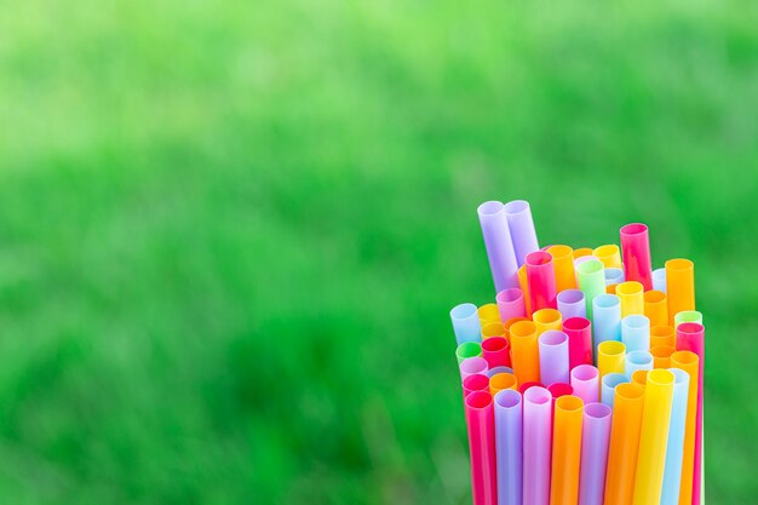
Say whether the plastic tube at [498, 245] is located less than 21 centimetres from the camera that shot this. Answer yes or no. no
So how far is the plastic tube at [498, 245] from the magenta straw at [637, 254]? Just about 3.6 centimetres.
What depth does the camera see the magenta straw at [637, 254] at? Depth: 41.5 centimetres.
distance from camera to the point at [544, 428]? 37.6 centimetres, roughly.
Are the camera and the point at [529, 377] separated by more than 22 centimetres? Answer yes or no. yes
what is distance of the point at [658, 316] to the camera The camera is 41.0 centimetres from the point at [658, 316].
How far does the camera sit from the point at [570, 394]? About 38.5 centimetres.
